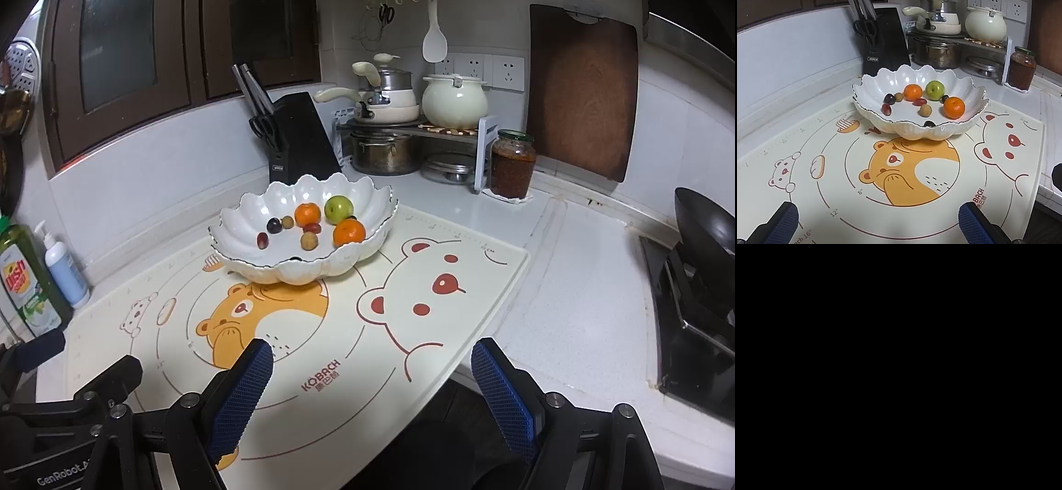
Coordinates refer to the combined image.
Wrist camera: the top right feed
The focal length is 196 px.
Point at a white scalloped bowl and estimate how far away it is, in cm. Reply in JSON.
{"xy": [967, 91], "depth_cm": 41.9}
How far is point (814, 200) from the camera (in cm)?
27.4
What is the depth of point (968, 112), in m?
0.384
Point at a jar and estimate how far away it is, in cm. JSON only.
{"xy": [1021, 68], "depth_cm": 48.3}
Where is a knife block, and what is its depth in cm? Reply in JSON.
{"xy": [886, 40], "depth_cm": 51.3}
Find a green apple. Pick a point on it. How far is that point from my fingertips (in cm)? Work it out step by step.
Where the fingertips would meet: pixel (877, 198), depth ≈ 13.1 cm
Green apple: pixel (934, 89), depth ≈ 43.3 cm
Forward = object depth - fingertip depth = 43.3 - 13.1 = 30.2 cm
Right of the fingertips ≈ 13.4 cm
Down from the fingertips ≈ -17.2 cm
Straight-line distance = sqrt(forward^2 + right^2 + down^2) = sqrt(30.2^2 + 13.4^2 + (-17.2)^2) = 37.2 cm
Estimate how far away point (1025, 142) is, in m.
0.334
